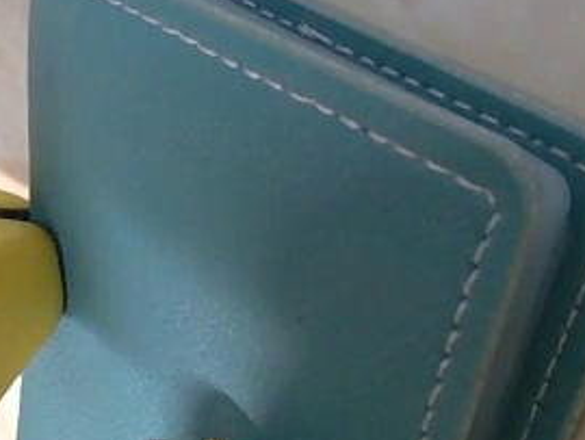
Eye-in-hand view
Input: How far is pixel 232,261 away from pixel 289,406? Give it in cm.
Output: 1.6
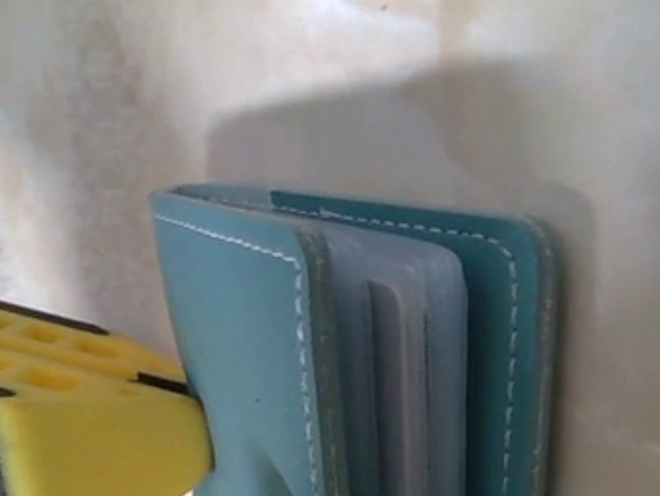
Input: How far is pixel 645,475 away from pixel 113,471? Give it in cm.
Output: 9.0
